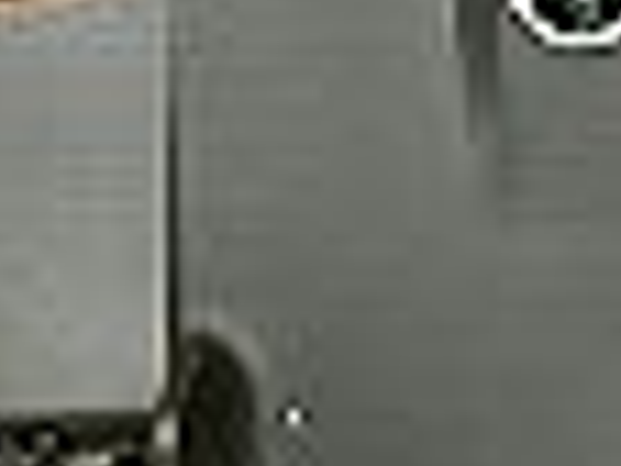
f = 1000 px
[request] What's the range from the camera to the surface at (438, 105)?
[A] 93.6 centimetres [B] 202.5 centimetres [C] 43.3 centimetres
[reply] [C]
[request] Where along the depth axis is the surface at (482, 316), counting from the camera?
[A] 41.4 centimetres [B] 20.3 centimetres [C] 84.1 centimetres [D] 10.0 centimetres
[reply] [A]
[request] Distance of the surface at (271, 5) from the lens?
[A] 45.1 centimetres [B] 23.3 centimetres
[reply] [A]
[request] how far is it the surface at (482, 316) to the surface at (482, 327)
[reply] 0.5 centimetres.
